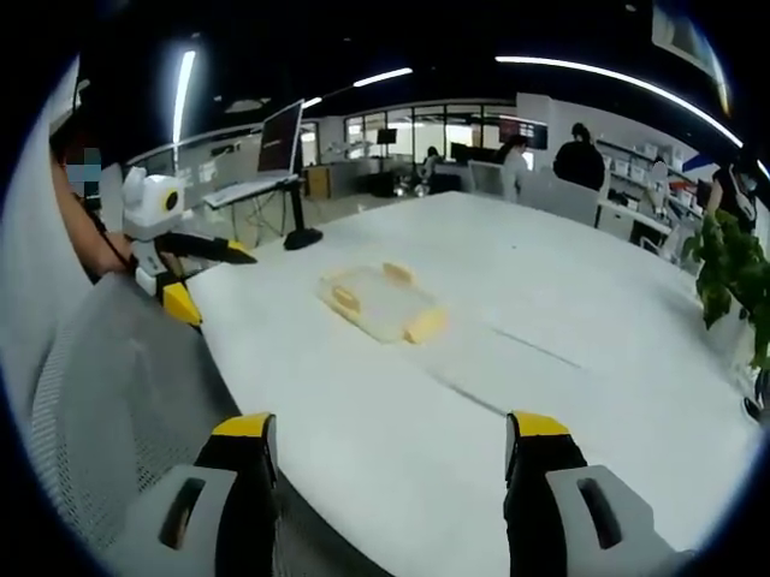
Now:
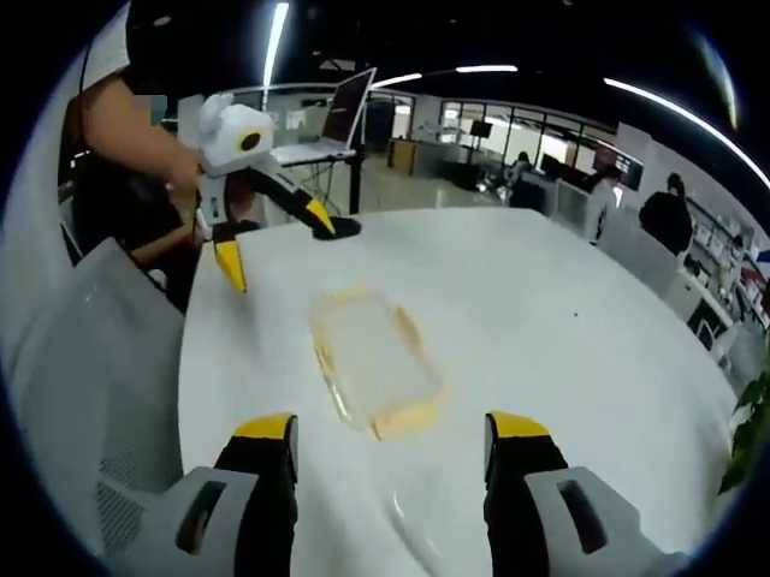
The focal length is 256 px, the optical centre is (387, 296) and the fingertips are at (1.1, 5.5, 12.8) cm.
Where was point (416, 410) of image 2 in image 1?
[428, 316]
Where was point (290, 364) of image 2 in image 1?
[318, 327]
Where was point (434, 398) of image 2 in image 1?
[438, 306]
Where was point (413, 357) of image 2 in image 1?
[409, 291]
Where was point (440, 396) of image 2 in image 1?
[441, 305]
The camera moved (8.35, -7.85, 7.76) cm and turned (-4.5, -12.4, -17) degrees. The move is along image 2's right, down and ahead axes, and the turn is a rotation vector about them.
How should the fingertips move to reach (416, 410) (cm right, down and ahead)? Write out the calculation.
Match in image 1: (428, 316)
Lens distortion: too large to triangulate
Depth by eye ~ 22.6 cm
Right of the camera ~ 2.7 cm
Down from the camera ~ 10.9 cm
Offset = (right, down, depth) - fingertips = (2.7, 10.9, 22.6) - (1.1, 5.5, 12.8) = (1.6, 5.4, 9.8) cm
Between the fingers? no
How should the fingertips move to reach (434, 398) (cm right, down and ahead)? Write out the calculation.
Match in image 1: (438, 306)
Lens distortion: too large to triangulate
Depth by eye ~ 23.8 cm
Right of the camera ~ 4.7 cm
Down from the camera ~ 10.2 cm
Offset = (right, down, depth) - fingertips = (4.7, 10.2, 23.8) - (1.1, 5.5, 12.8) = (3.6, 4.7, 11.0) cm
Between the fingers? no
